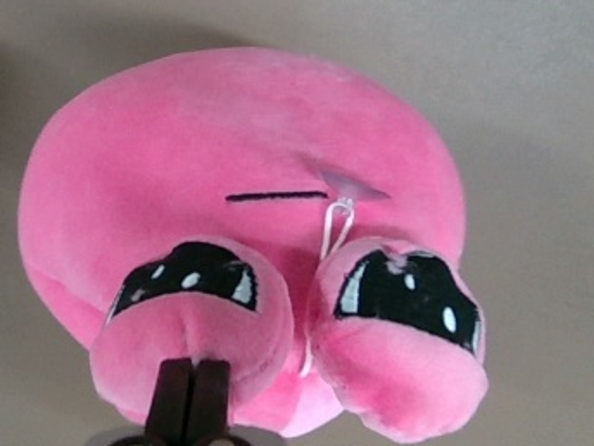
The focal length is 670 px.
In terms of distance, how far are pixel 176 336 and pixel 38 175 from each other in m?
0.101

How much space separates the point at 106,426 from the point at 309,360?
39.3cm

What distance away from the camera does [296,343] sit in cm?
19.5

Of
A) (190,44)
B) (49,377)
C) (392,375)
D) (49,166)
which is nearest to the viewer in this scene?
(392,375)

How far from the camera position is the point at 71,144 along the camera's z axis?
8.93 inches

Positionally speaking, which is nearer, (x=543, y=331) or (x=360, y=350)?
(x=360, y=350)

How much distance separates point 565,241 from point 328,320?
0.340 m

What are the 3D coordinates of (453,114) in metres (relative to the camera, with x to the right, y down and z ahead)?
(0.103, -0.072, 0.448)

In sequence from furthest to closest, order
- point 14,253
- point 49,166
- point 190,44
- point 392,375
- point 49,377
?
point 49,377 > point 14,253 > point 190,44 > point 49,166 > point 392,375

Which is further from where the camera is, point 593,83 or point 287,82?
point 593,83

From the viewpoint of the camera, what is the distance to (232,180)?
21.5 cm

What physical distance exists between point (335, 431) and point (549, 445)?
15.6cm

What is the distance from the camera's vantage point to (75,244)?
0.710ft

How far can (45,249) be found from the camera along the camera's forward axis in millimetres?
223

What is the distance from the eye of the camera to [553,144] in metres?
0.452

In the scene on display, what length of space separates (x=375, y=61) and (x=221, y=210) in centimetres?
25.8

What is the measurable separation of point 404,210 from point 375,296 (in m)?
0.046

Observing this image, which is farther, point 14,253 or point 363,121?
point 14,253

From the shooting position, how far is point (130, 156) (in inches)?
8.66

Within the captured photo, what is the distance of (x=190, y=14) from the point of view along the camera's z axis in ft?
1.410

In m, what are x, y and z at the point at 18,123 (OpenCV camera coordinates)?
(-0.199, -0.070, 0.457)

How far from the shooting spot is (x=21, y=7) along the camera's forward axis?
1.411 ft

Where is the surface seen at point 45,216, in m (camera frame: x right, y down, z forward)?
(-0.086, -0.002, 0.223)
